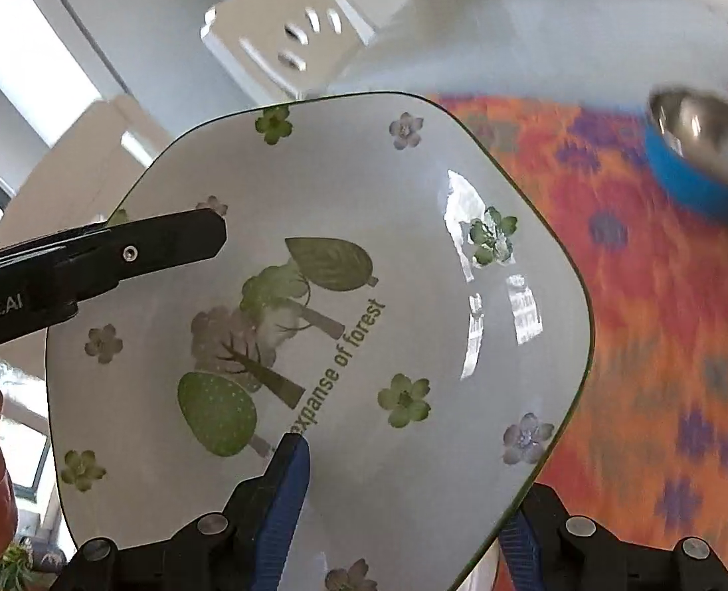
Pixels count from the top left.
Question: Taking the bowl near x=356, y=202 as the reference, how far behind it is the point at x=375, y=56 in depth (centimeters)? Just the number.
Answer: 36.0

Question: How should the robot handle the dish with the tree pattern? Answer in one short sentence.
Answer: Grip it firmly but gently by the rim and set it down softly, as it could chip or break.

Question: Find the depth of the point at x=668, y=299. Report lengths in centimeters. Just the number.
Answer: 19.8

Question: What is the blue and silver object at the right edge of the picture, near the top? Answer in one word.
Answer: Bowl

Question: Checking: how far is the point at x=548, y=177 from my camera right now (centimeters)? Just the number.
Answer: 27.7

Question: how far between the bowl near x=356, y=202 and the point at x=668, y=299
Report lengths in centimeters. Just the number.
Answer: 19.5

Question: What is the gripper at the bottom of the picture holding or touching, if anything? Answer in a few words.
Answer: A white dish with leaves and flowers

